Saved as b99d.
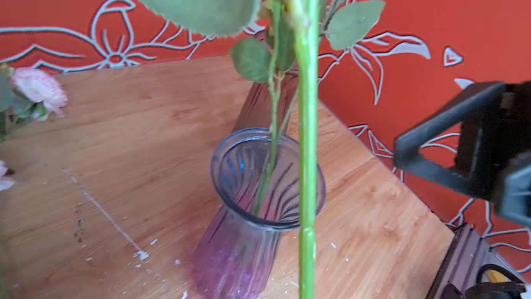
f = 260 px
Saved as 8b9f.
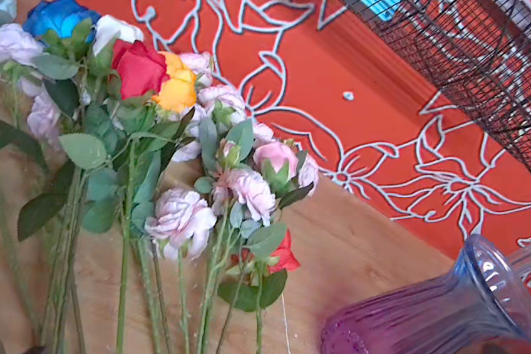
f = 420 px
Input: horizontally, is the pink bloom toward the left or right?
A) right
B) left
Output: B)
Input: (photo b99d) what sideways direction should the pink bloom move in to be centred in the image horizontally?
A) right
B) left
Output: A)
